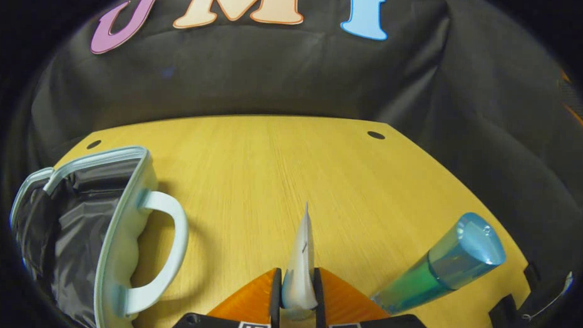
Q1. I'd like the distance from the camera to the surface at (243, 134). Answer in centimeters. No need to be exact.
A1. 46 cm

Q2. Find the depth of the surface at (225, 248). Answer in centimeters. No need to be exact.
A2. 19 cm

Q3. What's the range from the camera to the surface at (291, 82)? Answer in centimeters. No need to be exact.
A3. 54 cm

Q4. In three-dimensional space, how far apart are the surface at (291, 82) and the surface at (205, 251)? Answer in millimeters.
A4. 528 mm

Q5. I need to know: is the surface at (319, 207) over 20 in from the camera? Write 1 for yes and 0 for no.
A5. 0

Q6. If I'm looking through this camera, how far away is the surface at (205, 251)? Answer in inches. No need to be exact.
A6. 7 in

